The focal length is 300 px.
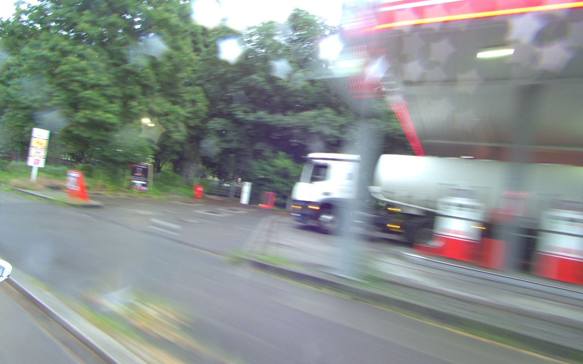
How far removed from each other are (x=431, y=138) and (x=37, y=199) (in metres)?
15.9

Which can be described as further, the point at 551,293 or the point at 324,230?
the point at 324,230

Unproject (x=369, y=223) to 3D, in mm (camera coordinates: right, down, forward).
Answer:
(2839, 1185, 11091)

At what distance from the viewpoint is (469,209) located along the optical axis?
25.5ft

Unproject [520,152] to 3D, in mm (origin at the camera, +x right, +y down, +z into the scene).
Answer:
(5535, -888, 7280)

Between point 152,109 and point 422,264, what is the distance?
16533mm

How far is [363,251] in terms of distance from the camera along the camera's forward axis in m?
8.70

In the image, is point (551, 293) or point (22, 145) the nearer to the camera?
point (551, 293)

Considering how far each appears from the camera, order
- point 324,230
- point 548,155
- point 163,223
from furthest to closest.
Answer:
point 548,155 → point 324,230 → point 163,223

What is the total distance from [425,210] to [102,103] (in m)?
14.3

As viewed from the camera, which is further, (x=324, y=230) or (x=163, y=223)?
(x=324, y=230)

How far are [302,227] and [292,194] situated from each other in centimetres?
699

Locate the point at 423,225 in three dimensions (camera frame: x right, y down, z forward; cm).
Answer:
(458, 120, 1047)

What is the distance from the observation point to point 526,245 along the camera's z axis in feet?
30.0

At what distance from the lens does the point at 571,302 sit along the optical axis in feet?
20.2

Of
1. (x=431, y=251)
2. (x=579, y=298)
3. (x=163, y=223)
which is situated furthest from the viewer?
(x=163, y=223)

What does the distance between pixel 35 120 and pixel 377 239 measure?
15.7 meters

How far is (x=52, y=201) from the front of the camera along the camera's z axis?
375 inches

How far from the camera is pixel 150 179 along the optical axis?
16470 millimetres

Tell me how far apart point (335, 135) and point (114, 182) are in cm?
1277

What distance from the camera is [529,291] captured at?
660cm

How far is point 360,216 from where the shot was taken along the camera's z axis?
5.09 m

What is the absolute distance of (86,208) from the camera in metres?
9.40
